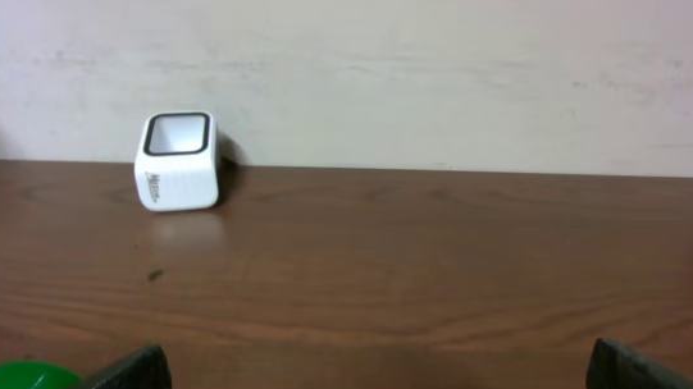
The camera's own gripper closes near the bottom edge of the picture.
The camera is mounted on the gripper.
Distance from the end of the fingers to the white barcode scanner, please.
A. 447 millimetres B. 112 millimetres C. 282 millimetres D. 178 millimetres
A
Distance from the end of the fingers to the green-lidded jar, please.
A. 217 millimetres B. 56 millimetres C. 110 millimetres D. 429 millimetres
A
